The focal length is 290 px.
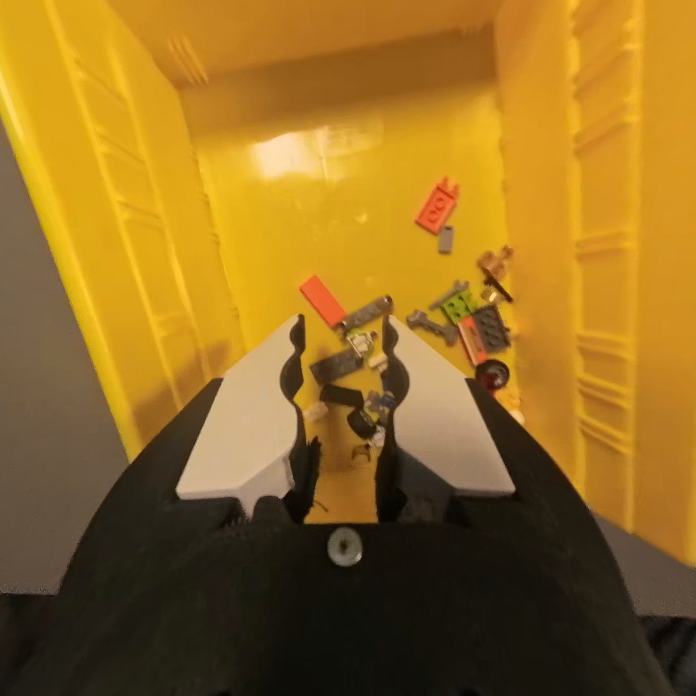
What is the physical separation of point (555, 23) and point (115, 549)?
0.779 ft

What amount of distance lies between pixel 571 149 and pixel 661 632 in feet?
1.455

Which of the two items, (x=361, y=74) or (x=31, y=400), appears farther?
(x=31, y=400)

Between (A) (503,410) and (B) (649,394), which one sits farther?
(B) (649,394)

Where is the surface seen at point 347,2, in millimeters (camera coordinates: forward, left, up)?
(141, 0, 167)

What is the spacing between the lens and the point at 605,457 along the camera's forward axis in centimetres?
15.1

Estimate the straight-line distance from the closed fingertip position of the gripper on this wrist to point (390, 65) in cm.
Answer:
14.9

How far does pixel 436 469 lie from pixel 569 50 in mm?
182

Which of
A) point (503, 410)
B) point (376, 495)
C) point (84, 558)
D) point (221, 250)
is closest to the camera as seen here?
point (84, 558)

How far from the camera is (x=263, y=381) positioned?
0.092 meters

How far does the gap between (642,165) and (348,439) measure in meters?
0.203

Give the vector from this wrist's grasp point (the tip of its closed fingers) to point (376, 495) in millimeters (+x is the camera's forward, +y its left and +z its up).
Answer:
(63, -21, -124)

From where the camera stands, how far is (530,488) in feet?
0.207

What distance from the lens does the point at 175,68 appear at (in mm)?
157

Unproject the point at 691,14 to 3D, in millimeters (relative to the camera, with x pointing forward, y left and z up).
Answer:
(90, -105, 102)

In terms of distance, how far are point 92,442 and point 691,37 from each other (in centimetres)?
35.4

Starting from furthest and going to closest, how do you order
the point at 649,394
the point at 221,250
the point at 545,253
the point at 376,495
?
the point at 376,495 > the point at 221,250 > the point at 545,253 > the point at 649,394

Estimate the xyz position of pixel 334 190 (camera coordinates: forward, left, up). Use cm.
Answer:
(18.0, 0.8, 9.7)

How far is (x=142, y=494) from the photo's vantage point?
0.062m

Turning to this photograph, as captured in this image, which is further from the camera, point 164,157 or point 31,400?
point 31,400

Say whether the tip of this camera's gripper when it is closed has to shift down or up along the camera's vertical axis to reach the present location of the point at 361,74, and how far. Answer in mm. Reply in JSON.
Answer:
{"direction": "up", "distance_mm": 142}

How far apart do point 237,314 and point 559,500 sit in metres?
0.183

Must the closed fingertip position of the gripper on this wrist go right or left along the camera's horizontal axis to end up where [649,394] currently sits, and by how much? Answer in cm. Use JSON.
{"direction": "right", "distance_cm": 12.9}

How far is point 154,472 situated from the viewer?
0.066 m

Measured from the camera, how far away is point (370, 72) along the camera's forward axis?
0.168 meters

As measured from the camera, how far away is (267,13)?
14.0 centimetres

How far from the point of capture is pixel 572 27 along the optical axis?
0.405 ft
